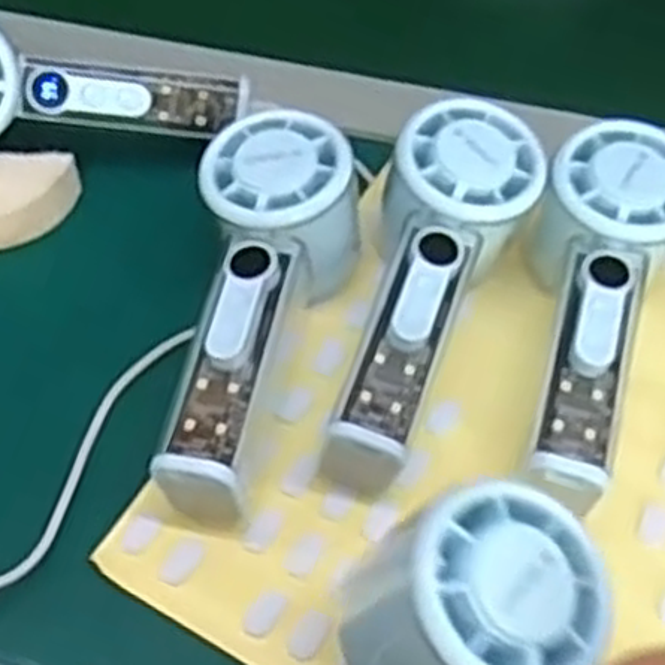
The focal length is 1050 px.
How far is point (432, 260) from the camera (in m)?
0.376
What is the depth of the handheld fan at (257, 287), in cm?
39.6
